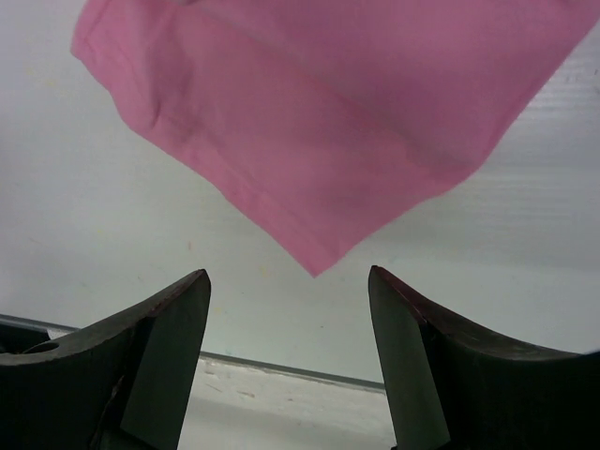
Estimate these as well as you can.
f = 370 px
[request] Report the depth value at the point at column 107, row 311.
Options: 53.1 cm | 80.5 cm | 121.9 cm | 35.1 cm
[reply] 35.1 cm
[request] I'd like the distance from the camera to the point at column 8, row 247.
Options: 16.1 cm | 32.4 cm | 22.8 cm | 11.3 cm
[reply] 32.4 cm
[request] Give me the range from the camera to the point at column 473, row 286.
Options: 10.3 cm | 21.6 cm
[reply] 21.6 cm
[request] How far back from the lens is the point at column 303, row 176?
Options: 31.6 cm | 19.5 cm
[reply] 19.5 cm
[request] Camera-wise, the point at column 546, row 90 or the point at column 396, row 363, which is closer?
Options: the point at column 396, row 363 | the point at column 546, row 90
[reply] the point at column 396, row 363
[request] Please report the distance between the lens and the point at column 443, row 411.
Options: 2.7 cm | 7.2 cm | 4.4 cm
[reply] 7.2 cm
[request] How long would a straight line from the point at column 443, row 411 to the point at column 546, row 90 be?
Options: 6.1 cm | 2.9 cm | 27.9 cm | 13.1 cm
[reply] 13.1 cm
[request] Distance of the point at column 473, row 286 relative to the point at column 107, row 311?
Options: 22.3 cm | 15.6 cm | 32.0 cm | 10.9 cm
[reply] 32.0 cm
